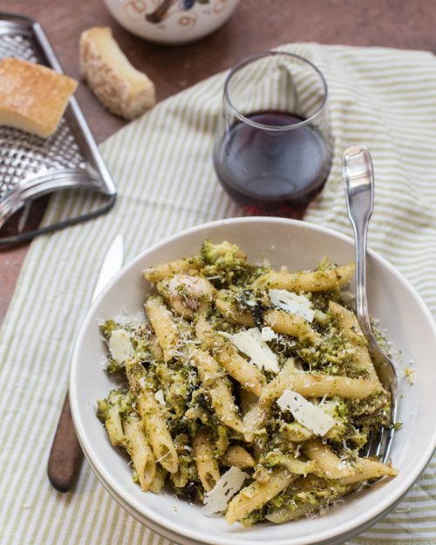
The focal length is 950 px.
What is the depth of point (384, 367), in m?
0.604
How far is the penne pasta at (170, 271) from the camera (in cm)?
60.6
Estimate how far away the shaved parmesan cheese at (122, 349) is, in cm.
58.1
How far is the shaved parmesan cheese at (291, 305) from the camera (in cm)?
57.9
